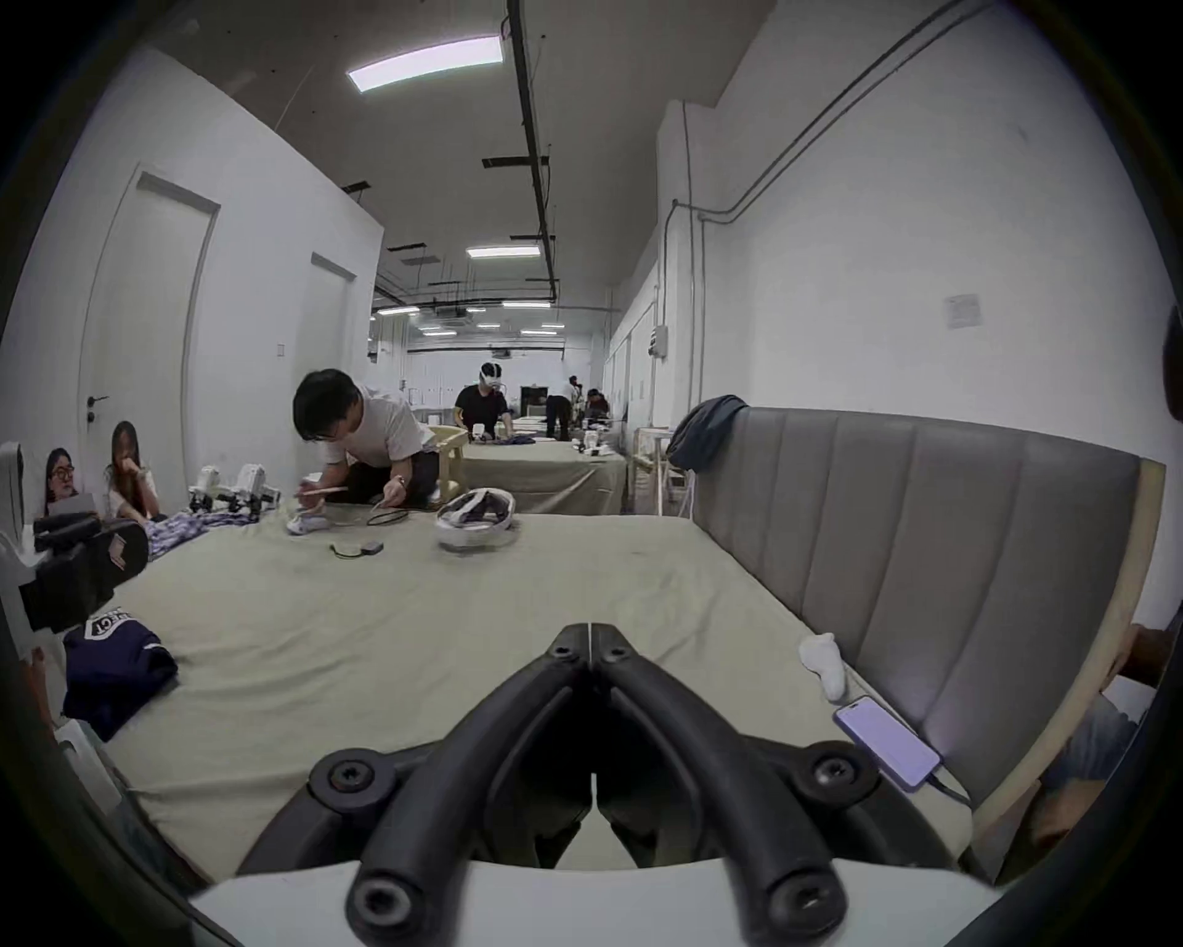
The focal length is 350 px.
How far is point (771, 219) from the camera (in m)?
2.42
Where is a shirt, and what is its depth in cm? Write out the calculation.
Pixel: (482, 409)
Endpoints: (462, 417), (505, 398)
Span in pixels = sqrt((505 - 462)^2 + (417 - 398)^2) = 47 px
Actual span: about 44.2 cm
Depth = focal length * actual span / span in pixels = 350 * 44.2 / 47 = 329.1 cm
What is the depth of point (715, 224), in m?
3.31
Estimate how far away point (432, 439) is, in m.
1.39
